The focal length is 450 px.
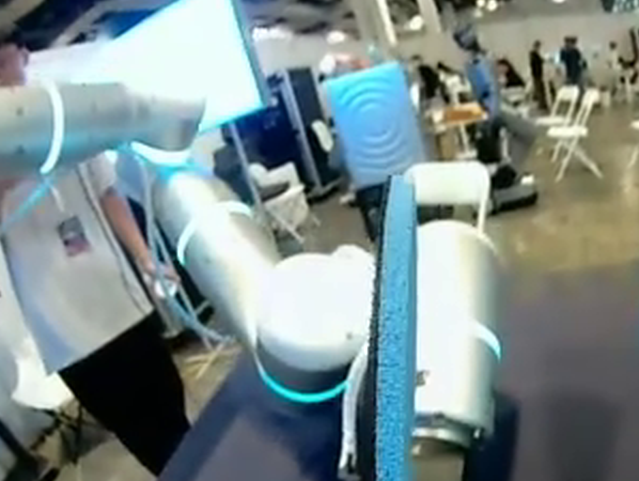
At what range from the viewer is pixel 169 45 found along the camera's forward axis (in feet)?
6.139

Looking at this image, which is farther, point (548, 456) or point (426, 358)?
point (548, 456)

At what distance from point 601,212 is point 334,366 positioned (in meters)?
3.110

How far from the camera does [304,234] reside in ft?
14.258

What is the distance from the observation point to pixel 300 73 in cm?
496.7

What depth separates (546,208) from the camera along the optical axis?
312.4cm

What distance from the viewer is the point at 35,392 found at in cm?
196.8

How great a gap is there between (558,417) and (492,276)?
0.617 feet

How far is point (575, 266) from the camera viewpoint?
218.3 cm

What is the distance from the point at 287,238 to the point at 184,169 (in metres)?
3.504

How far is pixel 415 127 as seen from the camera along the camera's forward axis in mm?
3109

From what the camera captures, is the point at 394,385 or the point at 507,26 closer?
the point at 394,385

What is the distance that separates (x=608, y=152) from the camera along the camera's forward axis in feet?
13.296

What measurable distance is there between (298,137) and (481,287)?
4.857 meters

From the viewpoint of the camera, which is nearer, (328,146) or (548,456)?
(548,456)

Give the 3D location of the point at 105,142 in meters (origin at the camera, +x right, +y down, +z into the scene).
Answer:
(-0.256, -0.127, 0.489)

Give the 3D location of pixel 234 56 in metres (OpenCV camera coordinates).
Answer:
(-0.389, -0.807, 1.827)

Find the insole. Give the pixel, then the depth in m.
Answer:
[392,308], 0.094 m
